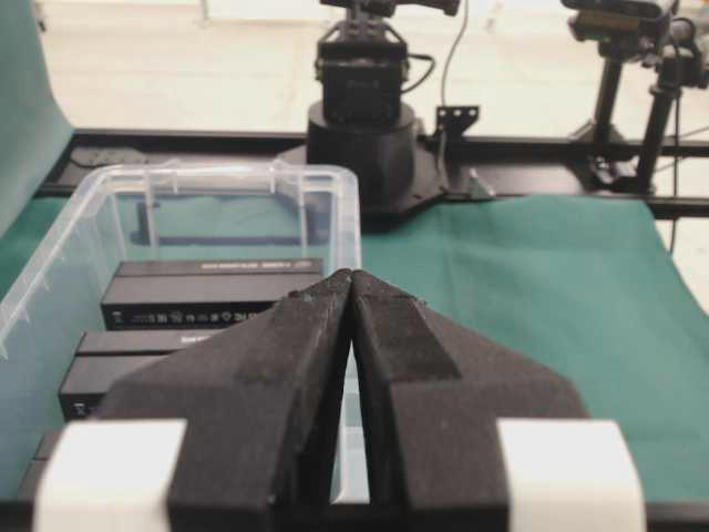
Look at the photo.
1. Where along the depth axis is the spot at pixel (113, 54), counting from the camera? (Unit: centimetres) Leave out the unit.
296.9
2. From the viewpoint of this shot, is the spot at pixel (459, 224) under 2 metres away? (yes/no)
yes
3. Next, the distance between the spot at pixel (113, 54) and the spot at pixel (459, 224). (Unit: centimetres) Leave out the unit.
263.1
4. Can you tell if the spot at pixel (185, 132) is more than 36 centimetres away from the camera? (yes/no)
yes
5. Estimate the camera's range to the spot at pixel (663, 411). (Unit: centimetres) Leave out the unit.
8.8
